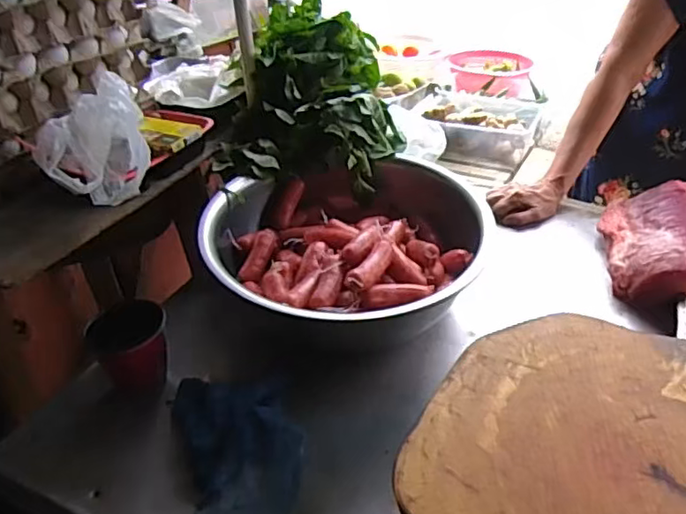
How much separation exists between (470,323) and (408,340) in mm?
107

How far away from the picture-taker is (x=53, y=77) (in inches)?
32.22

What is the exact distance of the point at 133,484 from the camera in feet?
2.083

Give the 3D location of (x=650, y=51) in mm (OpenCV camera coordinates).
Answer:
(522, -347, 935)

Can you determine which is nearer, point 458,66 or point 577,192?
point 577,192

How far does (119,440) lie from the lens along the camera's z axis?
0.675 meters

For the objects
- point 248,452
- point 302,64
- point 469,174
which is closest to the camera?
point 248,452

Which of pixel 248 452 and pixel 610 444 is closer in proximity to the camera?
pixel 610 444

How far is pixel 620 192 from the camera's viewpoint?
3.740 feet

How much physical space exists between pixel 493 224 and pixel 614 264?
0.723ft

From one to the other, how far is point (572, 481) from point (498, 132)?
2.522 feet

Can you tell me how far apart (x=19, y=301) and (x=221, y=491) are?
738 mm

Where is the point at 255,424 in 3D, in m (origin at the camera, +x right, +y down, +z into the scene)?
(-0.089, 0.173, 0.645)

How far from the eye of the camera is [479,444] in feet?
1.743

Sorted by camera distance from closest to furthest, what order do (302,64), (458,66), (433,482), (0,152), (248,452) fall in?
(433,482), (248,452), (0,152), (302,64), (458,66)

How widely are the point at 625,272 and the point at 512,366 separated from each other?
11.80 inches

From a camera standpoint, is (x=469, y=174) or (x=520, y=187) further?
(x=469, y=174)

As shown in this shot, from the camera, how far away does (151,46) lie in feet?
4.339

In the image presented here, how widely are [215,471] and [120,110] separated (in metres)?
0.427

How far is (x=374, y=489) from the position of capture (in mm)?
621

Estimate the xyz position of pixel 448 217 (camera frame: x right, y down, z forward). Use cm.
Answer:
(15.5, -5.8, 85.2)

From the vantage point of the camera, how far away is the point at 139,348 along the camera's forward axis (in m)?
0.692

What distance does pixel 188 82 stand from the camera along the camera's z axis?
3.372 feet
